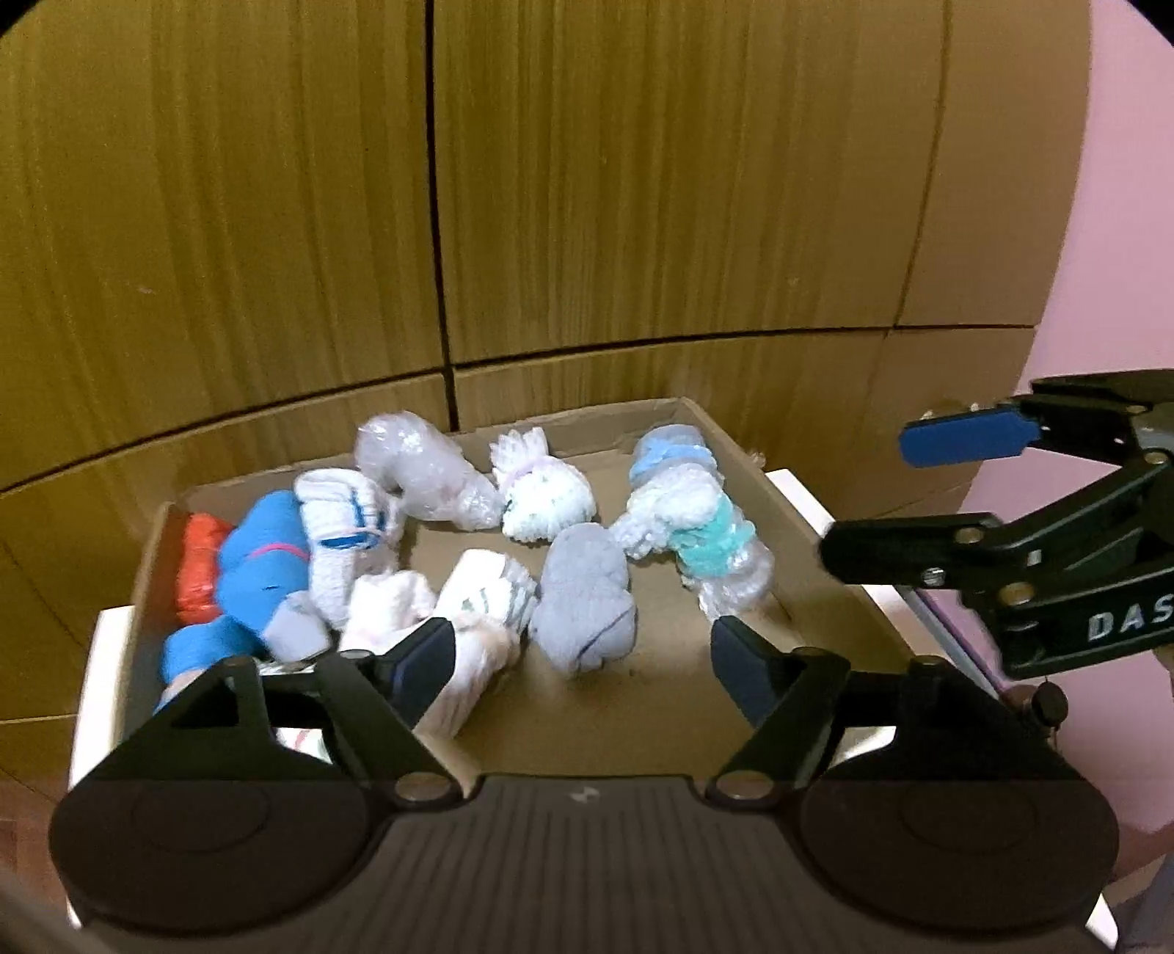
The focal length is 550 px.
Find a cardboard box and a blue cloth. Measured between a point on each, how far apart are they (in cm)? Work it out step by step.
Cardboard box: at (654, 713), depth ≈ 20.0 cm
Blue cloth: at (706, 548), depth ≈ 22.8 cm
Gap across the image ≈ 6.7 cm
Depth gap = 22.8 − 20.0 = 2.8 cm
Total distance = √(gap across the image² + depth gap²) = √(6.7² + 2.8²) = 7.3 cm
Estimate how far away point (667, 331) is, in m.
0.299
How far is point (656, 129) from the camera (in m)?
0.223
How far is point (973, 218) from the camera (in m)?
0.325
